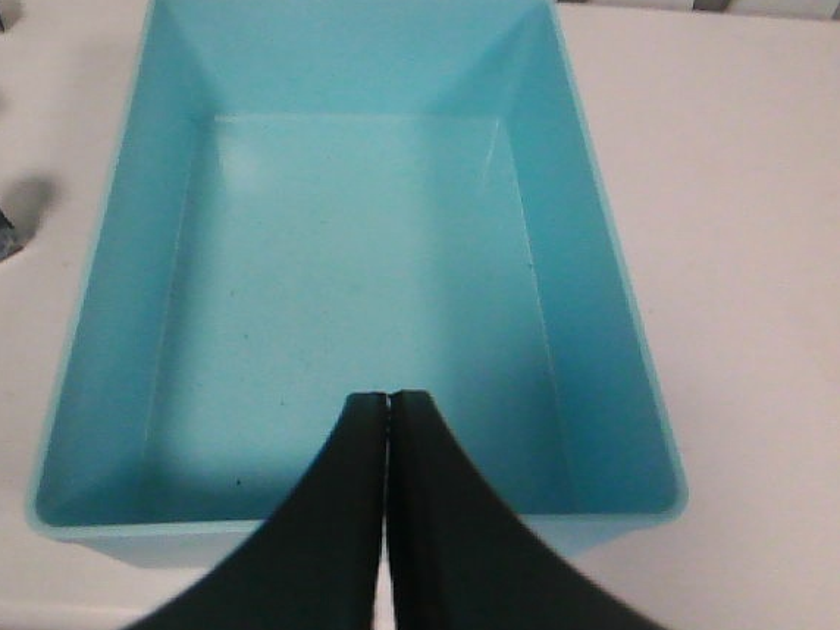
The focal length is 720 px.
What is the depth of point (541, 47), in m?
0.435
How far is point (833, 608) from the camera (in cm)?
34.7
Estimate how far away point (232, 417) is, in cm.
37.2
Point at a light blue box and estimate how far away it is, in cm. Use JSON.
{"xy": [356, 203], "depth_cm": 45.9}
